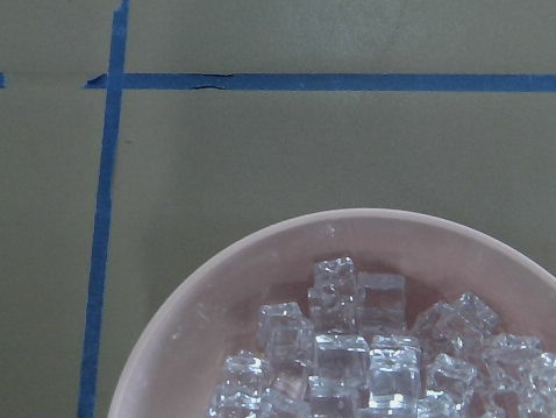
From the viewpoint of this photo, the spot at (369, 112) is 12.4 inches away.
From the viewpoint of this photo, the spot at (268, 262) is 9.2 inches away.
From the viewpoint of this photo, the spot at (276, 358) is 10.5 inches away.
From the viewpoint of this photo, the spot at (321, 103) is 12.5 inches away.
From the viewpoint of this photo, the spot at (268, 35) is 12.8 inches away.
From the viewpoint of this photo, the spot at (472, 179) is 12.1 inches away.
